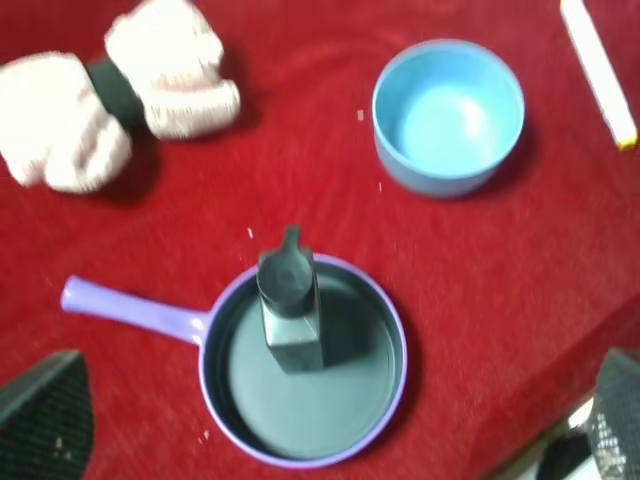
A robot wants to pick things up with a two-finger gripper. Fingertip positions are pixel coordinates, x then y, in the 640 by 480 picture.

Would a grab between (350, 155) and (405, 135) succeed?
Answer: Yes

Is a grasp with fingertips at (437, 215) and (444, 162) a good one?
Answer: Yes

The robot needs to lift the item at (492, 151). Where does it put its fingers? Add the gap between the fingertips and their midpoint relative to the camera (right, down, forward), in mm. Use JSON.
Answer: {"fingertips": [[470, 133], [543, 141]], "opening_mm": 56, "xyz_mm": [148, -79, 481]}

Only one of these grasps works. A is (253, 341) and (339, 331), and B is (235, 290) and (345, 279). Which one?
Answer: B

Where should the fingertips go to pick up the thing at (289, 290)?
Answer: [[245, 296], [336, 291]]

